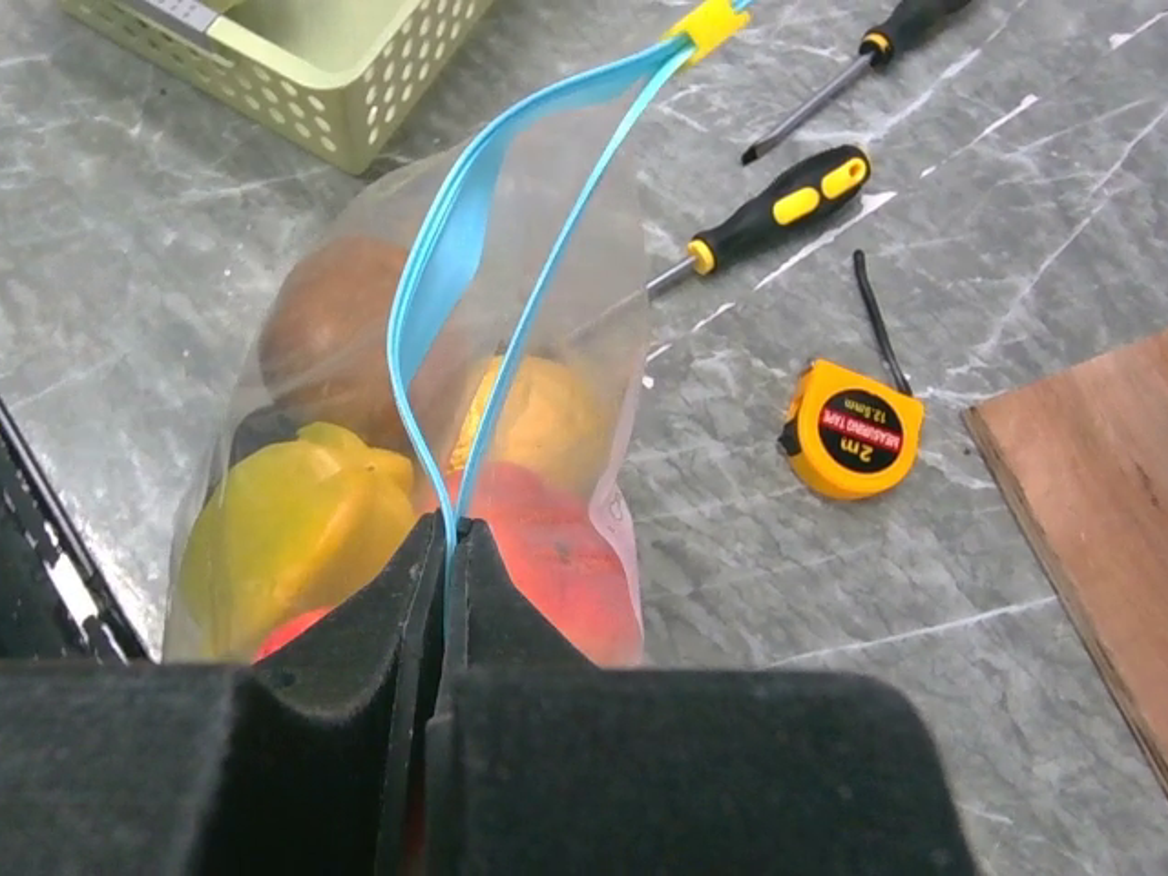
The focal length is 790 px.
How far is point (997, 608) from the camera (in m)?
0.361
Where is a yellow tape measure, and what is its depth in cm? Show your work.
Pixel: (853, 418)
Edge pixels: (814, 361), (922, 409)
Size in the image = sqrt((922 - 814)**2 + (409 - 361)**2) = 118 px
Actual size ~ 5.4 cm
Distance from the camera = focal length * actual size / size in the image = 790 * 5.4 / 118 = 36.2 cm
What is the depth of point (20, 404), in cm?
36.0
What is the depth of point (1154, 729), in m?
0.339
